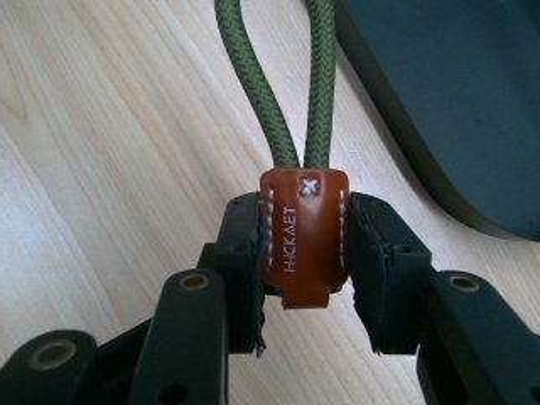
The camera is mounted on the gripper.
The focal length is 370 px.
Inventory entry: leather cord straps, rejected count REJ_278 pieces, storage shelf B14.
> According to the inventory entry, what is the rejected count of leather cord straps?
The rejected count is REJ_278 pieces.
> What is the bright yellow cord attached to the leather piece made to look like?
The cord attached to the leather piece is green, not yellow, and it looks braided.
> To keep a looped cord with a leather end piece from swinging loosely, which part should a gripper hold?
The leather end, by its sides
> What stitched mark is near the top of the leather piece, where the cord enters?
A white X
> Is the dark oval tray located at [500, 108] less than 16 centimetres out from the lens?
no
